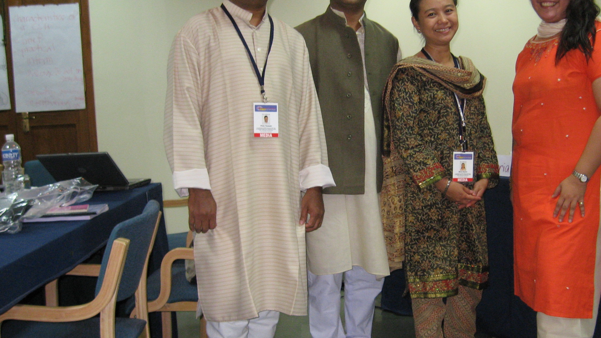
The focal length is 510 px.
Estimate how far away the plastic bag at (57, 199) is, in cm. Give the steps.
Endpoints: (20, 198), (89, 182)
Real size ≈ 27.8 cm
Size in pixels = √((89 − 20)² + (198 − 182)²) = 71 px
Depth = focal length × real size ÷ size in pixels = 510 × 27.8 ÷ 71 = 199.7 cm
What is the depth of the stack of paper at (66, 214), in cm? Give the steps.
Endpoints: (24, 218), (101, 213)
Real size ≈ 27.5 cm
Size in pixels = √((101 − 24)² + (218 − 213)²) = 77 px
Depth = focal length × real size ÷ size in pixels = 510 × 27.5 ÷ 77 = 182.1 cm
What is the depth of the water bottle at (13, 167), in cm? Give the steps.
Endpoints: (11, 134), (13, 192)
Real size ≈ 28.1 cm
Size in pixels = √((13 − 11)² + (192 − 134)²) = 58 px
Depth = focal length × real size ÷ size in pixels = 510 × 28.1 ÷ 58 = 247.1 cm
